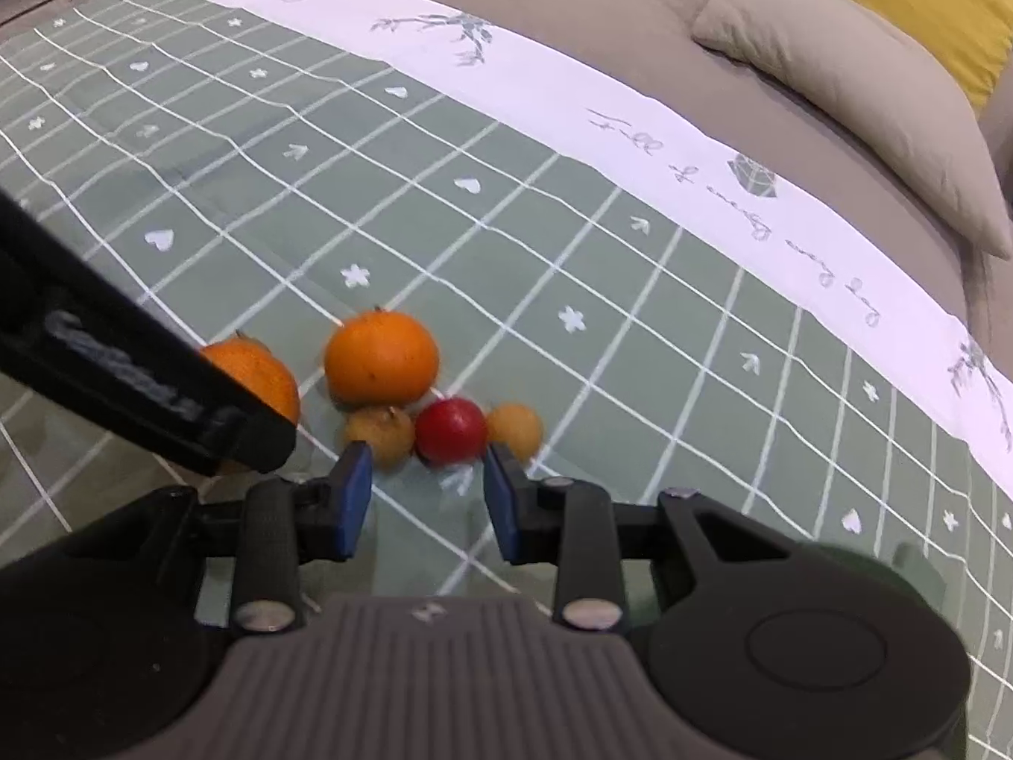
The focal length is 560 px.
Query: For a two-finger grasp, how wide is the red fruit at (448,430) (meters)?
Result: 0.027 meters.
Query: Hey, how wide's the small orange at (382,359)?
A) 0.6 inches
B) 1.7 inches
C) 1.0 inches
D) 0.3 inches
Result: B
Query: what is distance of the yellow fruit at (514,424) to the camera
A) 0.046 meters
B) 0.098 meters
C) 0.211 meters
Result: C
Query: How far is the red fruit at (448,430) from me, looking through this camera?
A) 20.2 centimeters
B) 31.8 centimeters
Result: A
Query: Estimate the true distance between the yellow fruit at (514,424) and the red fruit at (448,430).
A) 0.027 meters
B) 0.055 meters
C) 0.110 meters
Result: A
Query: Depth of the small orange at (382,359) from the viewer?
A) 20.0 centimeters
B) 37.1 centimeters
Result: A
